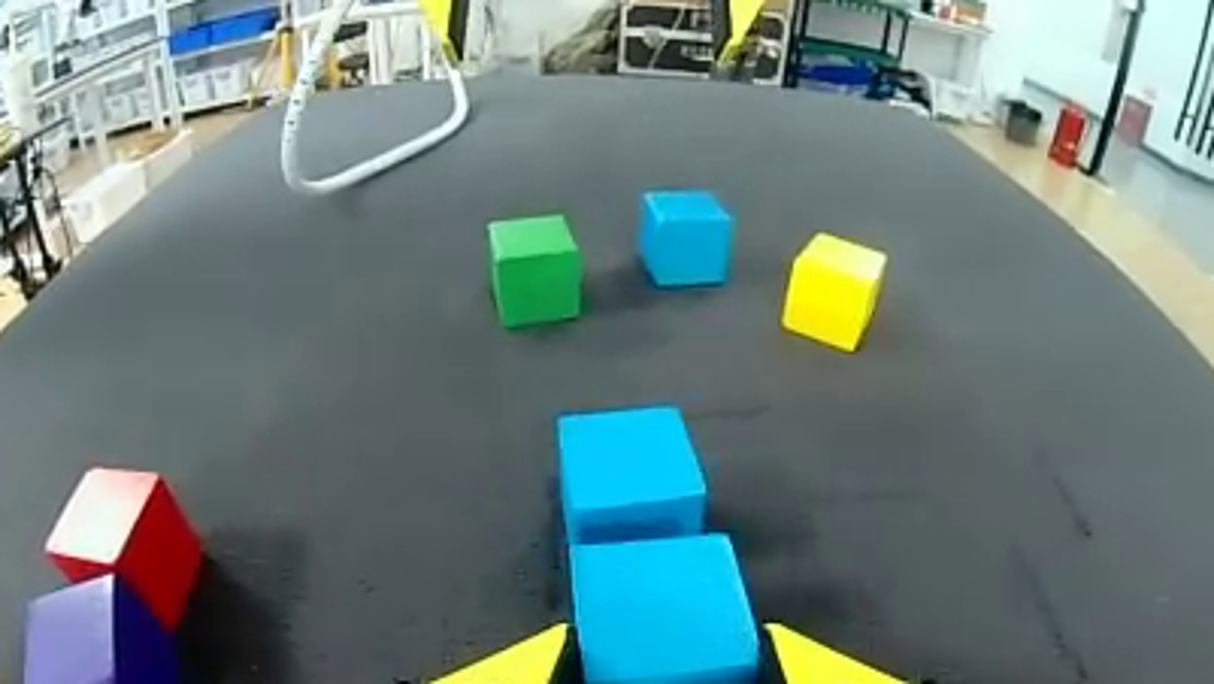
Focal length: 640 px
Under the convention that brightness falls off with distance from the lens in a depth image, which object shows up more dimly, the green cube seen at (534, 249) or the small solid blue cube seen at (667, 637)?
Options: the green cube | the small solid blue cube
the green cube
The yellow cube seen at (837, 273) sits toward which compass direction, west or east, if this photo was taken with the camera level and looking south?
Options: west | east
west
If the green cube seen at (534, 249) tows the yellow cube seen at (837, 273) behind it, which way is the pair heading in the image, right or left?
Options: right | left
left
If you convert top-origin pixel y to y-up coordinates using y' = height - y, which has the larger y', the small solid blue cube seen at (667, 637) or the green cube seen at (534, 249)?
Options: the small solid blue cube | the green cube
the green cube
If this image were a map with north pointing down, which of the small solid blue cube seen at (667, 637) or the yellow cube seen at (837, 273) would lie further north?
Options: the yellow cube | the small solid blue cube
the small solid blue cube
